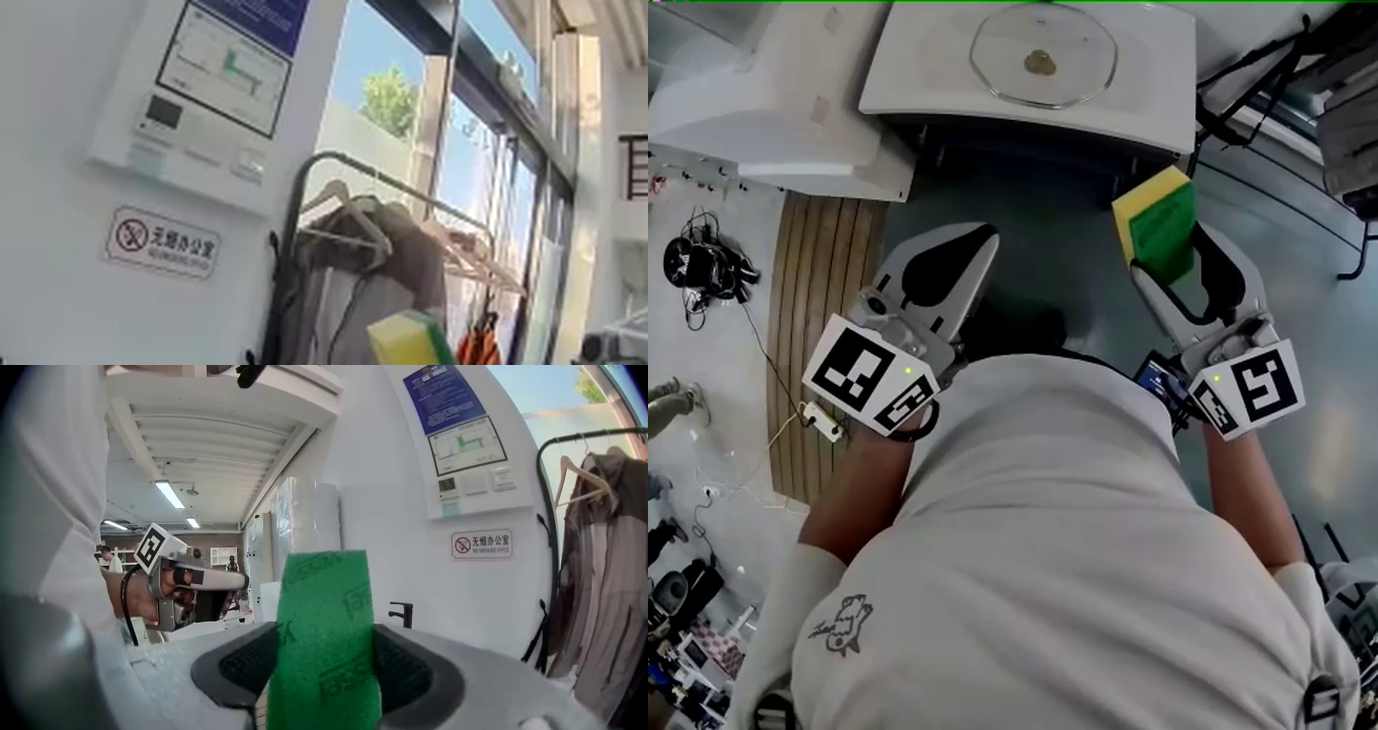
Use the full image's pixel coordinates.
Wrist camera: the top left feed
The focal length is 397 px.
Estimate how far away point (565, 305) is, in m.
3.289
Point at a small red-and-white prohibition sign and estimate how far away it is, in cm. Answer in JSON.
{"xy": [159, 241], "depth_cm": 82.6}
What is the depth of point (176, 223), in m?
0.847
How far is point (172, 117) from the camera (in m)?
0.787
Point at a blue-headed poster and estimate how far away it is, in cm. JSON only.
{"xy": [257, 3], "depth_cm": 90.0}
